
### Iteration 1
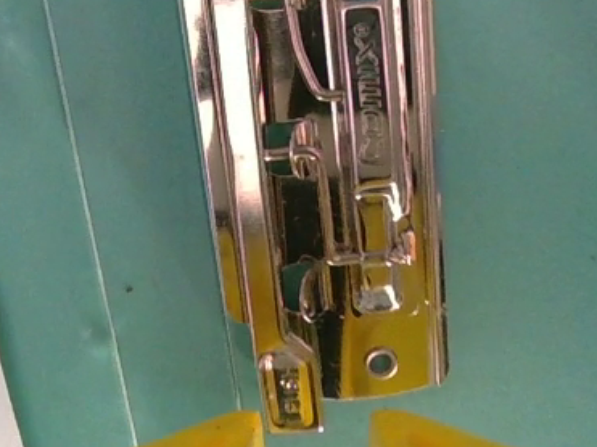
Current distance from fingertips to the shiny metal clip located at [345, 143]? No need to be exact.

4 centimetres.


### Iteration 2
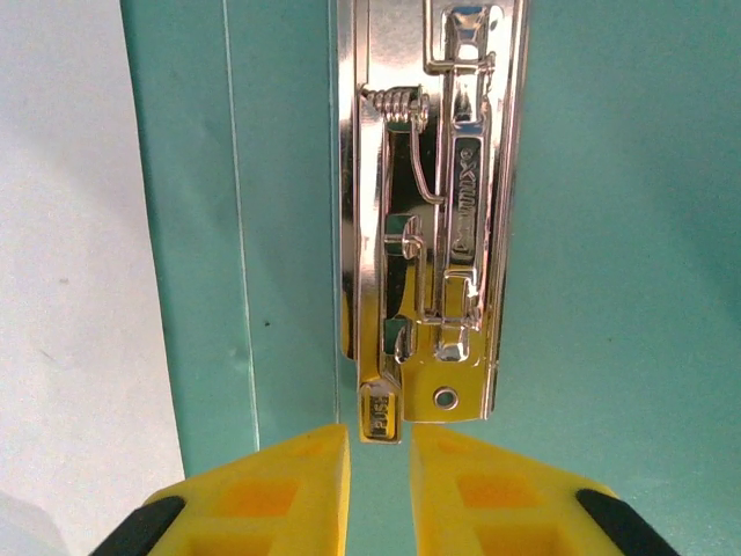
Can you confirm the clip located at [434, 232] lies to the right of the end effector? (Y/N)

Y.


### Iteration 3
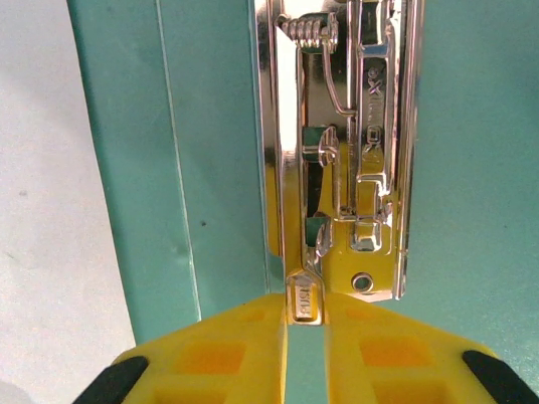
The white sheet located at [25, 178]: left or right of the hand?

Left.


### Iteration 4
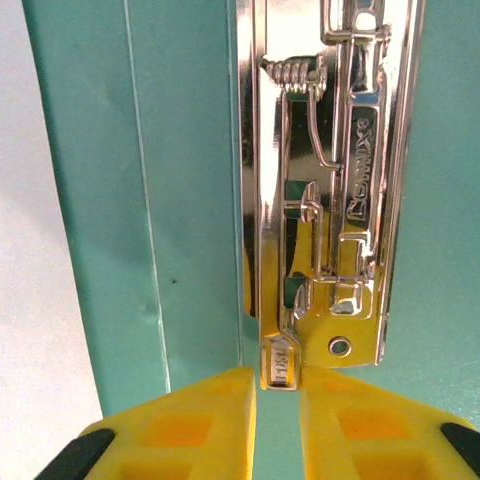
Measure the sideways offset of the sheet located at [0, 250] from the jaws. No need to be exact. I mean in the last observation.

Left 7 centimetres.

